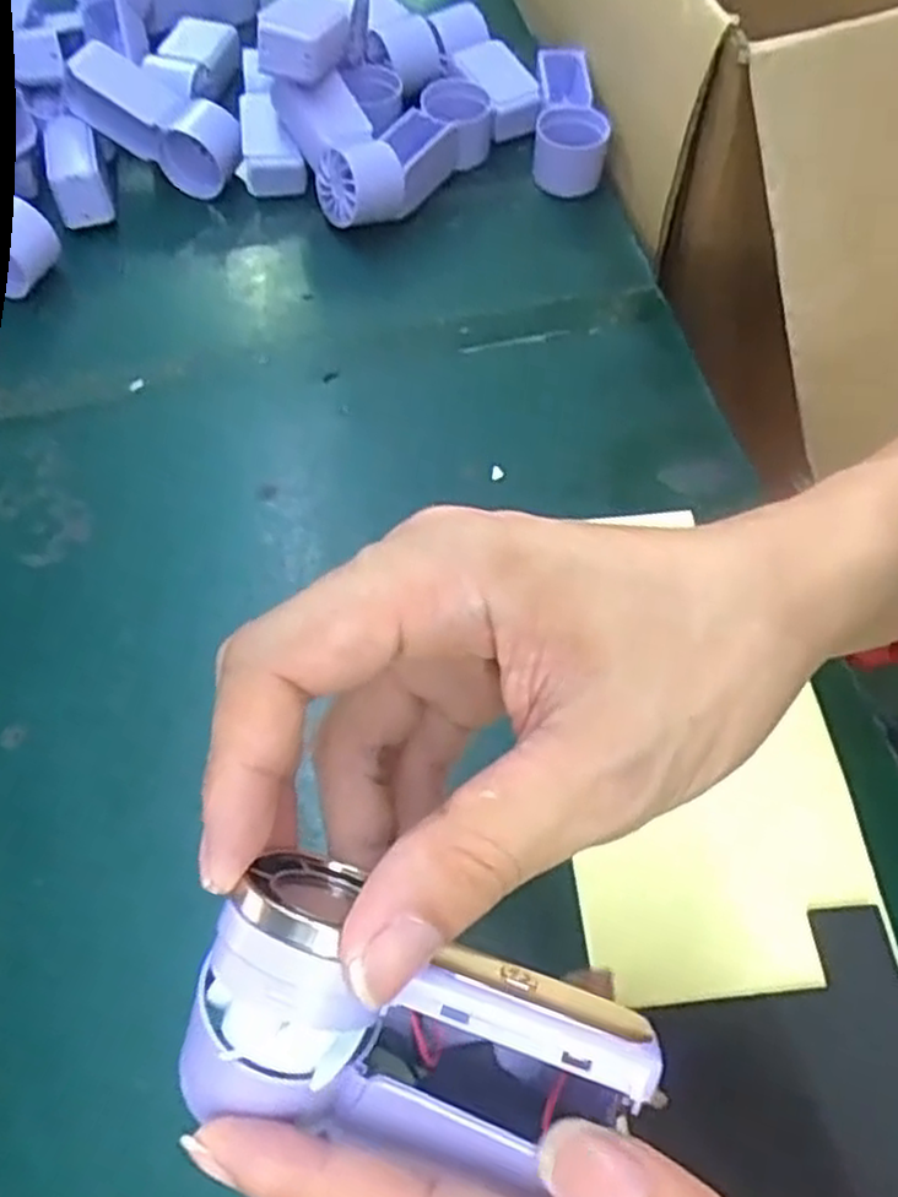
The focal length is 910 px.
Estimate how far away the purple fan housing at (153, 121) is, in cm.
48.9
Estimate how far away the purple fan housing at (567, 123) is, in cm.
51.8
